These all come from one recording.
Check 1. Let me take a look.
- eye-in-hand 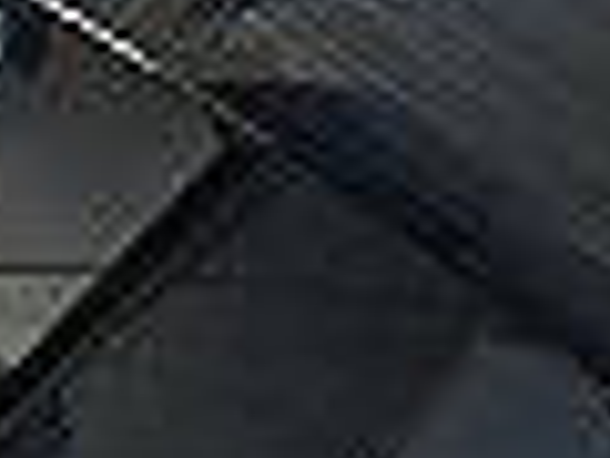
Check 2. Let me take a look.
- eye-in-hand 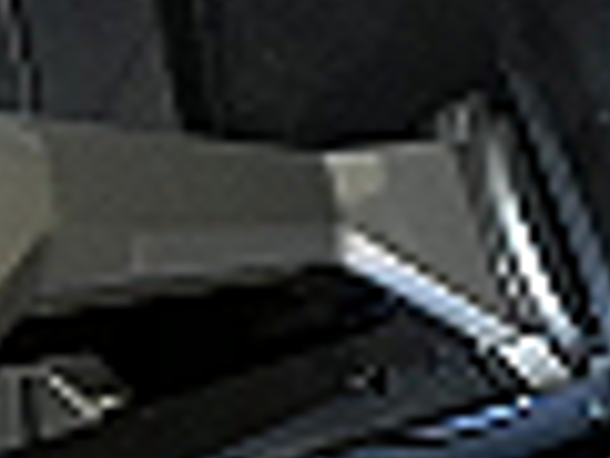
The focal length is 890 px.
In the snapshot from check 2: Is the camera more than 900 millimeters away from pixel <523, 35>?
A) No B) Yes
A)
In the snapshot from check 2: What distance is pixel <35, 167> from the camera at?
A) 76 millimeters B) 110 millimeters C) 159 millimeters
C)
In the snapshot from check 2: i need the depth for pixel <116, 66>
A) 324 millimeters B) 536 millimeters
B)
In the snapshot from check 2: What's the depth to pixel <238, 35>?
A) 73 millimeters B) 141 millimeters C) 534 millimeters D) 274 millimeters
C)
